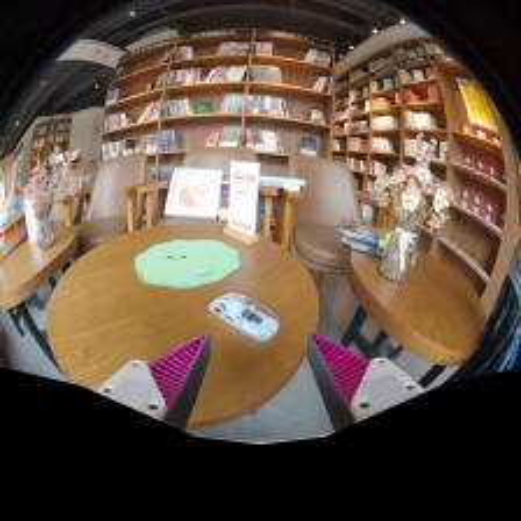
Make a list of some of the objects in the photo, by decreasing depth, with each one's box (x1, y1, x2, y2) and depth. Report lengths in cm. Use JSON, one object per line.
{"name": "book", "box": [205, 130, 219, 147], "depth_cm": 190.5}
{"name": "book", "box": [300, 137, 319, 156], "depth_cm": 187.1}
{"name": "book", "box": [219, 126, 242, 147], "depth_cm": 170.8}
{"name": "book", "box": [309, 107, 326, 123], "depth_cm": 166.2}
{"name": "book", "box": [195, 102, 212, 114], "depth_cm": 164.8}
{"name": "brown leather chair", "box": [288, 154, 361, 274], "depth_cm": 114.4}
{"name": "white framed picture", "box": [165, 167, 223, 219], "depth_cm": 104.6}
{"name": "brown leather chair", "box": [77, 154, 147, 254], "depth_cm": 96.1}
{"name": "book", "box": [342, 237, 384, 256], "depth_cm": 58.9}
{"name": "white sign stand", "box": [223, 160, 260, 244], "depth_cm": 50.8}
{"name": "glass vase", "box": [379, 216, 421, 281], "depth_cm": 43.1}
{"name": "green mouse pad", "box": [135, 240, 240, 288], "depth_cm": 42.3}

